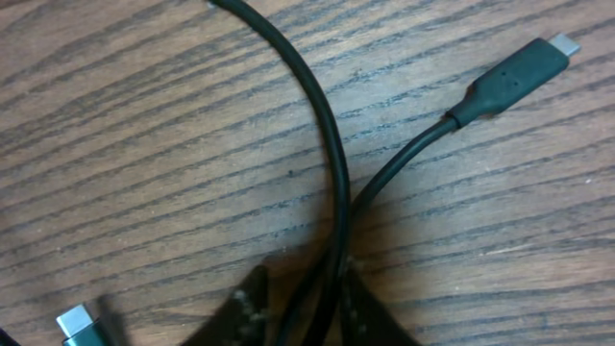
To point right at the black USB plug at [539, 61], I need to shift 6.9 centimetres right and 6.2 centimetres up.
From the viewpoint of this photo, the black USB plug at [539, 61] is 9.1 centimetres away.
